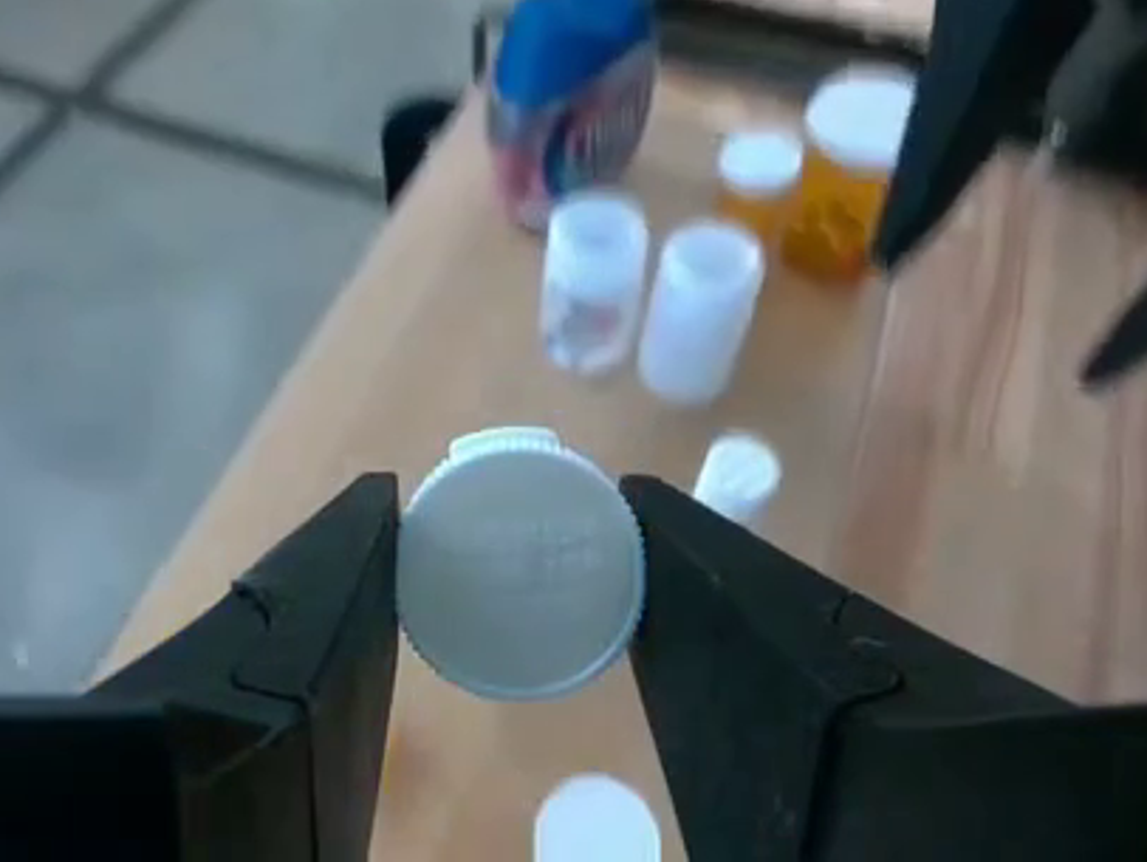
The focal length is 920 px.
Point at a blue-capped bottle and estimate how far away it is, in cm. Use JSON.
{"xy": [563, 97], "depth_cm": 32.6}
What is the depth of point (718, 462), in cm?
22.8
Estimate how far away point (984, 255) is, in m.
0.547
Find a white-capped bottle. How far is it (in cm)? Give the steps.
Position in the image: (518, 563)
Endpoints: (521, 433), (521, 699)
Size in pixels = 699 − 433 = 266 px
Actual size ≈ 2.7 cm
Depth = focal length × actual size ÷ size in pixels = 920 × 2.7 ÷ 266 = 9.3 cm
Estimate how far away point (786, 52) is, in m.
0.653
